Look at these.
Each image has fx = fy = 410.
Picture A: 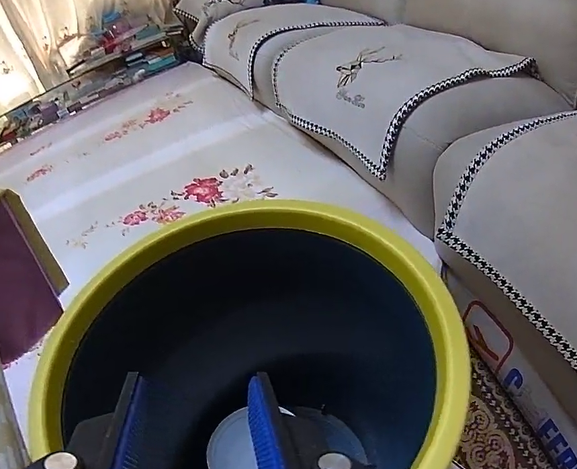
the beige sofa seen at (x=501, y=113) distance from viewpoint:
30.5 in
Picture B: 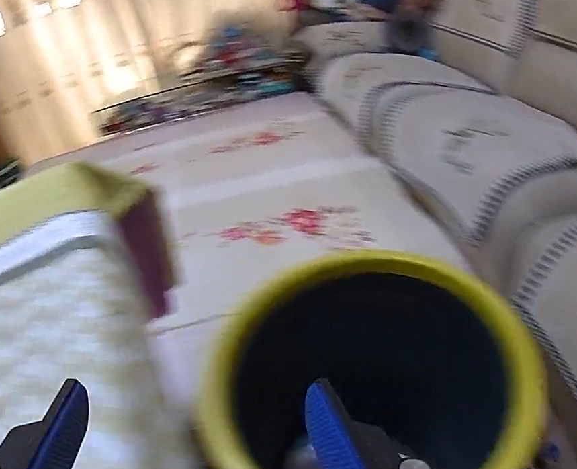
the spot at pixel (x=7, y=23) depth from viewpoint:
80.2 in
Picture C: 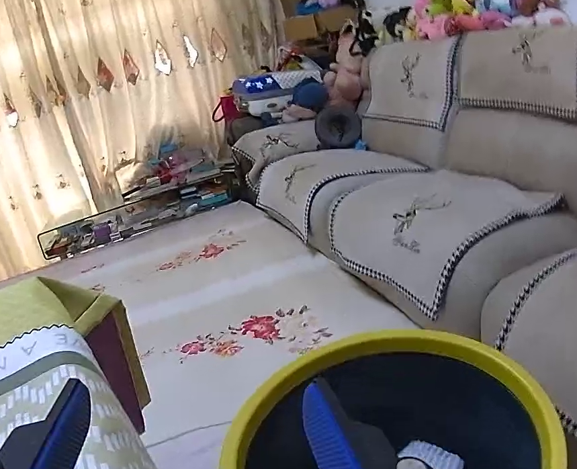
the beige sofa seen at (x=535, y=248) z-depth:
33.9 in
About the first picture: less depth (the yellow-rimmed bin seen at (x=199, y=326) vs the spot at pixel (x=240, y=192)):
the yellow-rimmed bin seen at (x=199, y=326)
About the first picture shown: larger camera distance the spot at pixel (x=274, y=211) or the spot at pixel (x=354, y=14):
the spot at pixel (x=354, y=14)
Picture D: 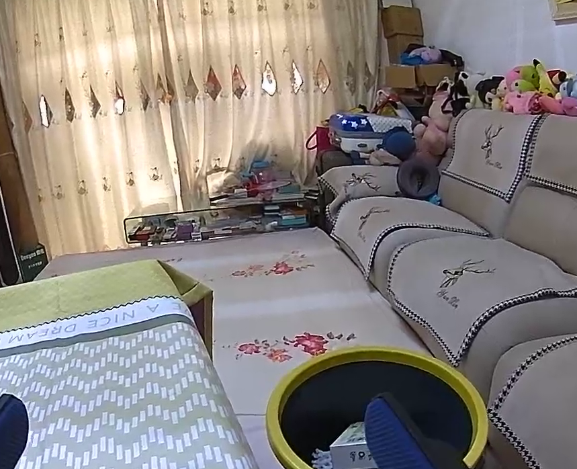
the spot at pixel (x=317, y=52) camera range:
111.4 in
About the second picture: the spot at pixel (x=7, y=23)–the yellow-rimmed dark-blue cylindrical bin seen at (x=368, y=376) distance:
117.0 in
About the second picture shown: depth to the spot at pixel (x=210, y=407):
9.4 in
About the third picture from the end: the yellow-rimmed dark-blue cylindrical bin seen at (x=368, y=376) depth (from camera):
14.9 in
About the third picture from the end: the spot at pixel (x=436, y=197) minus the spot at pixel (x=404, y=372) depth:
27.8 in
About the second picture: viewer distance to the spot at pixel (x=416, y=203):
50.6 in
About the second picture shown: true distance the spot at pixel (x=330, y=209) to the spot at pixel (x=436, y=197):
14.3 in
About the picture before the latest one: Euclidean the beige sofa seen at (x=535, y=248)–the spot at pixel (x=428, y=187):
17.6 in
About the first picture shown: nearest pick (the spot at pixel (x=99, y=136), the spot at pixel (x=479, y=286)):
the spot at pixel (x=479, y=286)
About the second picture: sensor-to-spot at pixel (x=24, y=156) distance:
99.2 in
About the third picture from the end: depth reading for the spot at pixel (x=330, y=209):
51.5 in
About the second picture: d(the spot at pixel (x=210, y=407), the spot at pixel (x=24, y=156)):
118.4 in
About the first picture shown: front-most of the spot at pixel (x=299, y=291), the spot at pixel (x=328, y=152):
the spot at pixel (x=299, y=291)
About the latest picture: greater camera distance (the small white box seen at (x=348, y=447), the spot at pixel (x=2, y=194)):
the spot at pixel (x=2, y=194)
